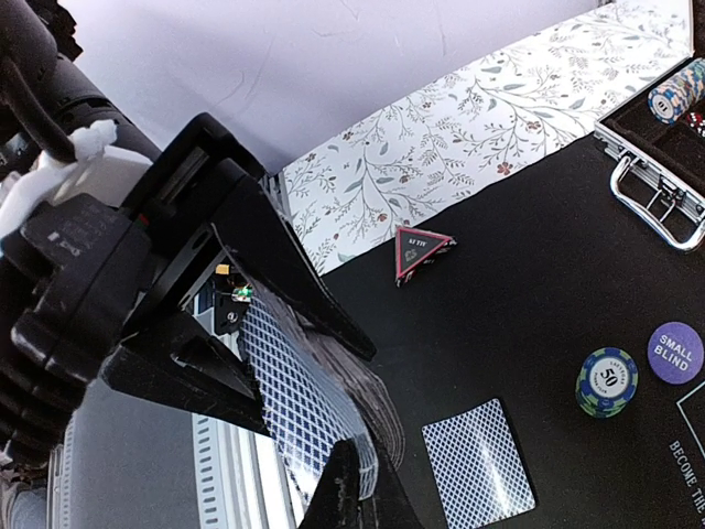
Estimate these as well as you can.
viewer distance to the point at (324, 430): 9.0cm
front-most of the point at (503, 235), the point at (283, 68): the point at (503, 235)
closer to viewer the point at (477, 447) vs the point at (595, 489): the point at (595, 489)
